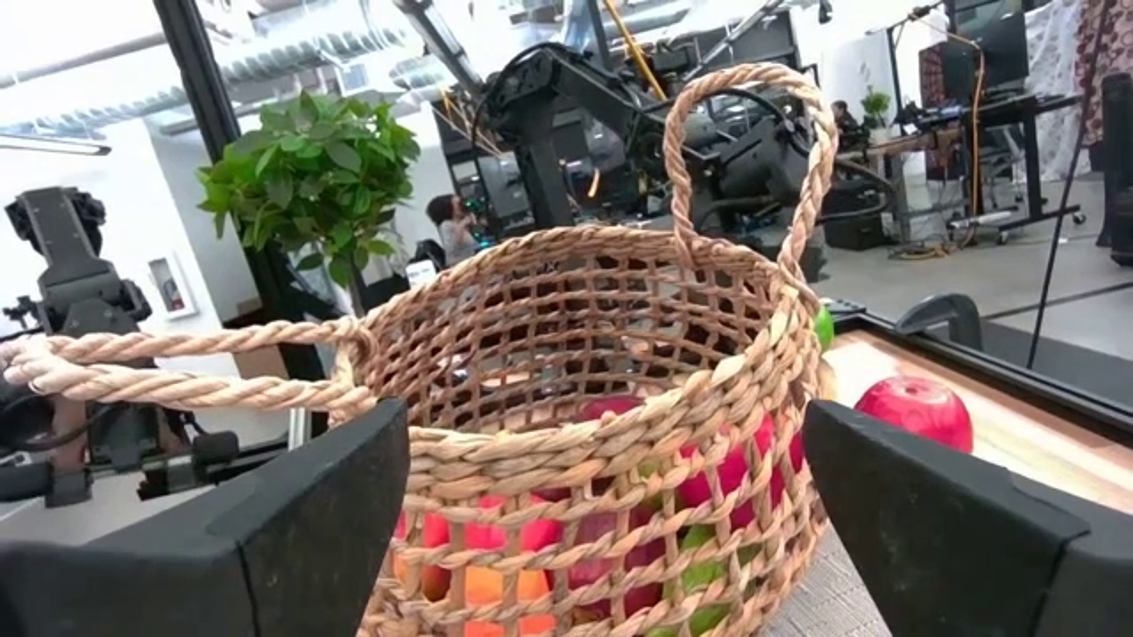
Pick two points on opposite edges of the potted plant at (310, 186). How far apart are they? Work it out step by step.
Real size ~ 17.8 cm
Endpoints: (280, 243), (357, 99)
Apparent size = sqrt((357 - 280)**2 + (243 - 99)**2) = 163 px
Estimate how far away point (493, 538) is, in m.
0.211
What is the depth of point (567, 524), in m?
0.204
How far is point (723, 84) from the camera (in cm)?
33.6
